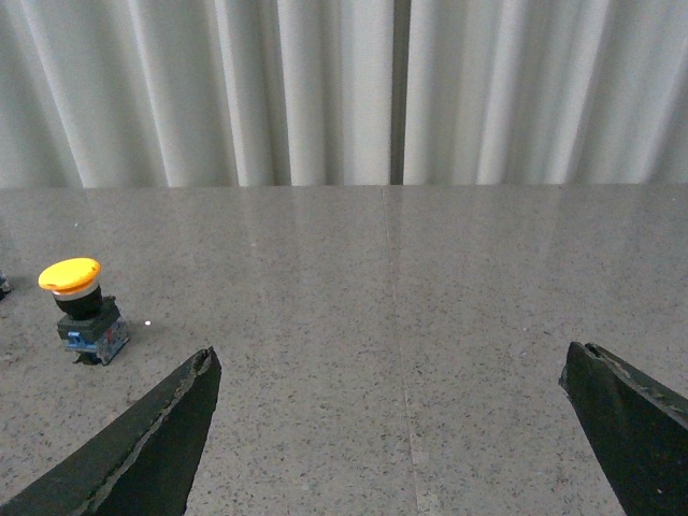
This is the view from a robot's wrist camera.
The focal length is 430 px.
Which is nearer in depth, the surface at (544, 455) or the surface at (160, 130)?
the surface at (544, 455)
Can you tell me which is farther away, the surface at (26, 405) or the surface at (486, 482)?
the surface at (26, 405)
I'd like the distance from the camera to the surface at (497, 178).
685 millimeters
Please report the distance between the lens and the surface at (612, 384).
83 millimeters
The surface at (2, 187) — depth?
698 millimeters
